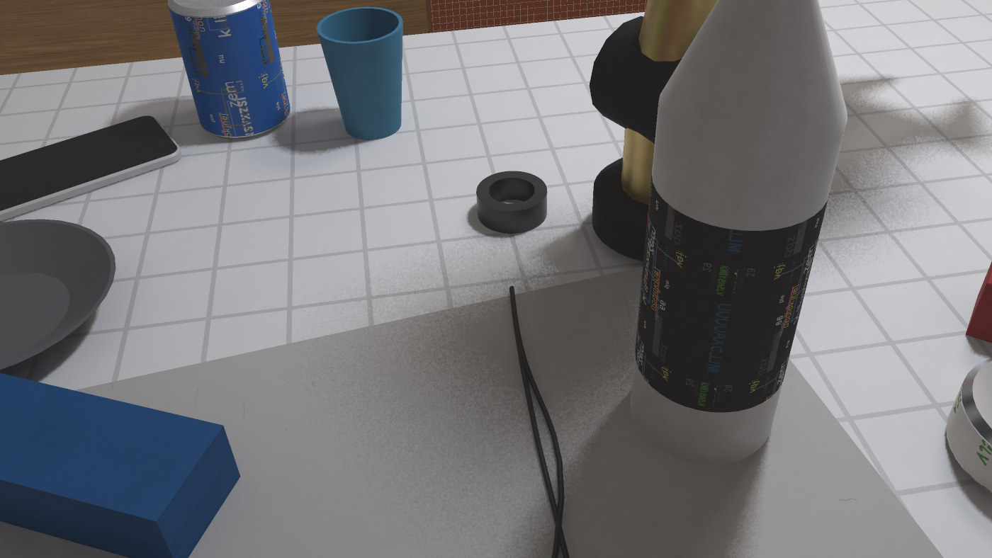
1. Find the depth of the cup at (365, 69). Use cm.
68.1 centimeters
2. Find the depth of point (796, 437). Use cm.
48.0 centimeters
3. Find the depth of point (975, 350). Use cm.
52.7 centimeters
4. Find the depth of point (96, 481). Use cm.
42.2 centimeters
5. Find the depth of point (626, 299). Use cm.
56.8 centimeters
6. Find the depth of point (917, 536). Use cm.
43.2 centimeters
